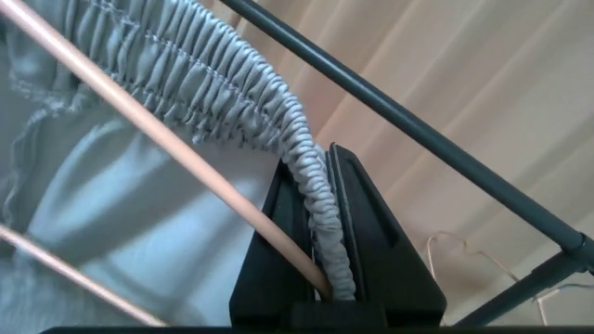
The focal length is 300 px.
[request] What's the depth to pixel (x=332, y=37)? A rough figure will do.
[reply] 499 millimetres
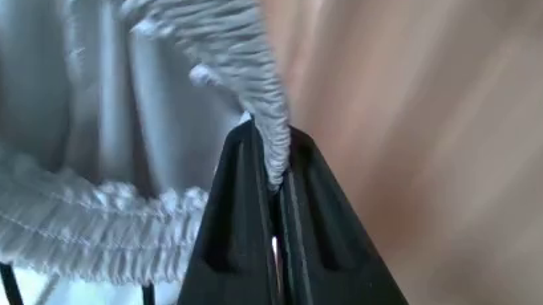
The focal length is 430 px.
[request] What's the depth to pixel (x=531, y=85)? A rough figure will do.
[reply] 516 millimetres
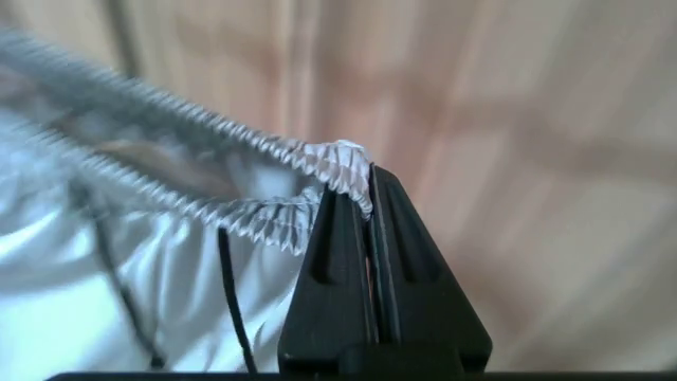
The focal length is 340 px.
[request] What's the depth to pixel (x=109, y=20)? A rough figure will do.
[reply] 603 millimetres
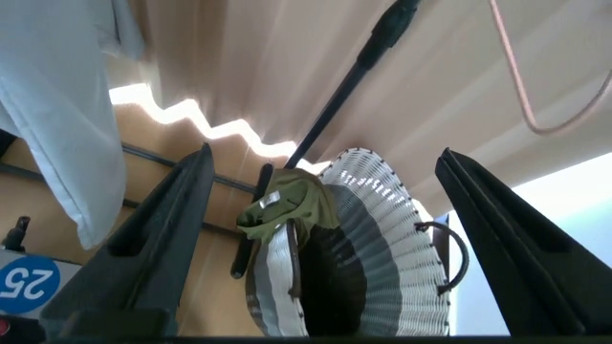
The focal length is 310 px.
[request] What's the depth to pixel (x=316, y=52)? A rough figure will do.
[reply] 681 millimetres
